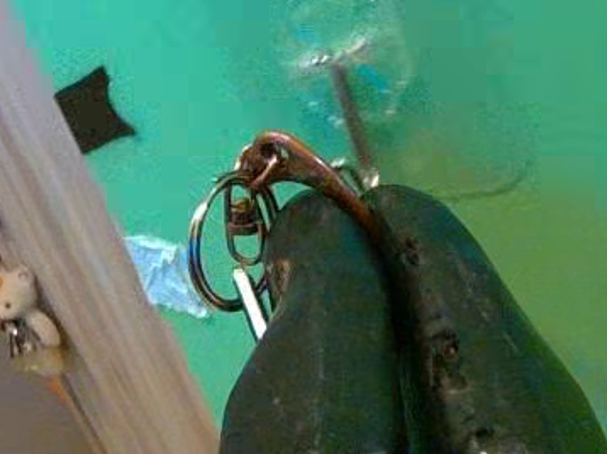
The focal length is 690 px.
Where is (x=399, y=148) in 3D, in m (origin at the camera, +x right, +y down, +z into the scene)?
(0.019, -0.015, 0.131)

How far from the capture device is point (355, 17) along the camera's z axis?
0.12 meters

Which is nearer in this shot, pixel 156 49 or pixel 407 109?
pixel 407 109

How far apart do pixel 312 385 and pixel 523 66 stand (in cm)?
7.2

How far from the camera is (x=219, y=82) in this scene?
0.502ft

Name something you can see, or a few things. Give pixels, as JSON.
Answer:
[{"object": "clear stick-on hook", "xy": [345, 46]}]

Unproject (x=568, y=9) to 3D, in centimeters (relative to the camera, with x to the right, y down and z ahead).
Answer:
(4.1, -3.4, 10.3)

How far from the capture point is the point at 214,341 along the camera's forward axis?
0.21 meters

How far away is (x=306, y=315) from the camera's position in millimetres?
71

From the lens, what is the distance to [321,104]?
13.7 cm

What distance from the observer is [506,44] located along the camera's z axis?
111 mm

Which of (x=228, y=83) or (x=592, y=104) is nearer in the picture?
(x=592, y=104)

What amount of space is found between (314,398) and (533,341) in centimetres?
2.3

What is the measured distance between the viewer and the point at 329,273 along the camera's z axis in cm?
7.7

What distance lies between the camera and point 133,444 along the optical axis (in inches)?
22.06

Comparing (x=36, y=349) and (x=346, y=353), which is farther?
(x=36, y=349)

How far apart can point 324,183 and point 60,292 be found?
0.45 m
